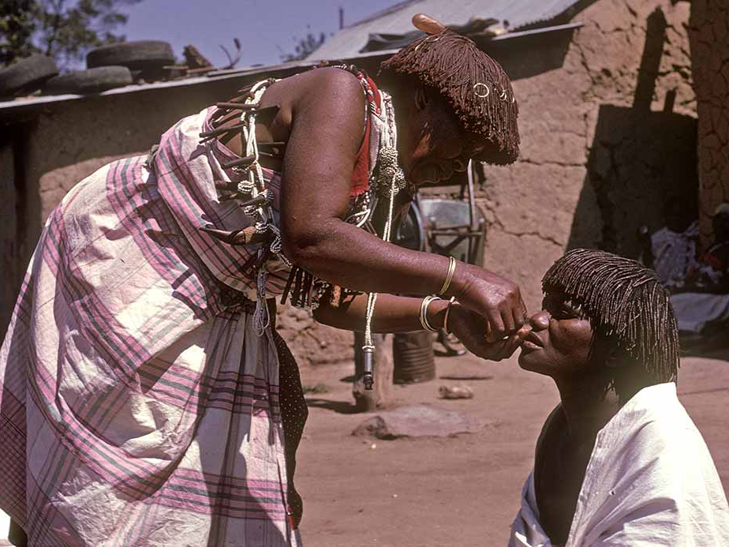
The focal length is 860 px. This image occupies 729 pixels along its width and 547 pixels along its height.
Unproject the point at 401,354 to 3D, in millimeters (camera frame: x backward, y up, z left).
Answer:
(-8178, -770, -355)

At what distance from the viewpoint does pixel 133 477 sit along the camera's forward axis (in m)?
1.89

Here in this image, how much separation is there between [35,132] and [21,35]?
49.4ft

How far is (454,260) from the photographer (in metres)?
1.76

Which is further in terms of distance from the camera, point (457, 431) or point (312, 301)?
point (457, 431)

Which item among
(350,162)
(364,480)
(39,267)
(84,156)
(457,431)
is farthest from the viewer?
(84,156)

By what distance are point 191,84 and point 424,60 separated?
20.8 feet

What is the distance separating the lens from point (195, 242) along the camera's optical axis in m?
1.93

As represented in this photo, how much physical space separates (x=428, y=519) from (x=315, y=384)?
168 inches

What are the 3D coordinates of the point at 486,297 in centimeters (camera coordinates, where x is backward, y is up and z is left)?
(-177, -5, -25)

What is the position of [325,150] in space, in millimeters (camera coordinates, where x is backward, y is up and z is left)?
(-1744, 249, 79)

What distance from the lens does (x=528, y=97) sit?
29.6 feet

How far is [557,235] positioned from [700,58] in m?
2.34

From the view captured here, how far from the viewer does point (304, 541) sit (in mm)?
3936

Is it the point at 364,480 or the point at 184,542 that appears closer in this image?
the point at 184,542

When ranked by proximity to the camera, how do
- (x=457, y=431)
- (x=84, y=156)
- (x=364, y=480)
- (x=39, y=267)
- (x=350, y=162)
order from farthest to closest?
(x=84, y=156) > (x=457, y=431) > (x=364, y=480) > (x=39, y=267) > (x=350, y=162)

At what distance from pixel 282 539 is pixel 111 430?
477mm

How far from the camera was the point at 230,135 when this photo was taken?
77.0 inches

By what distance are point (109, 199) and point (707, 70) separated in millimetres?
8265

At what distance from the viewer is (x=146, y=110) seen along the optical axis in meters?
8.01

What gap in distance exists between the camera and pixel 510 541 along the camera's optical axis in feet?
7.84

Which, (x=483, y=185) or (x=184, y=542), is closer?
(x=184, y=542)

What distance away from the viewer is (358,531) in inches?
158
